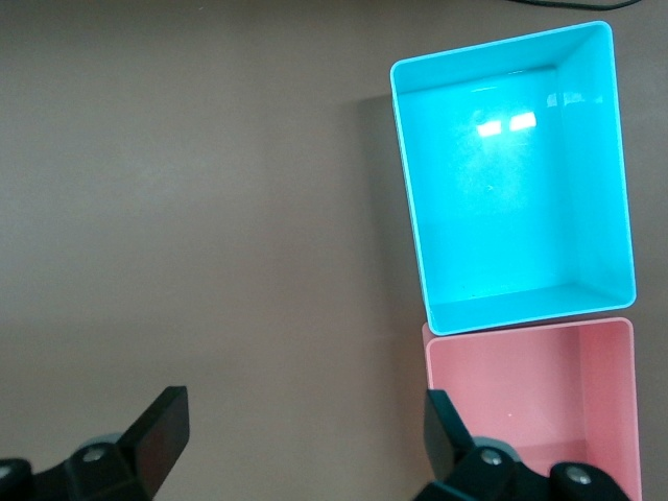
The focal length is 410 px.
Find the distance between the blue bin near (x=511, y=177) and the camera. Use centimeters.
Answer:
approx. 55.5 cm
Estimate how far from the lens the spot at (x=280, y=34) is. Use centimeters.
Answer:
approx. 55.3 cm
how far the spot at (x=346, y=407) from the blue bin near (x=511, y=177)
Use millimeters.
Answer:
approx. 409 mm
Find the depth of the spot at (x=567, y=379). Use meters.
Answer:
approx. 0.576 m
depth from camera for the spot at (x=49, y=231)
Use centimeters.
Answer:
approx. 60.6 cm
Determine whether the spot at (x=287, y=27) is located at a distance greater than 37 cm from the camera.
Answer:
yes
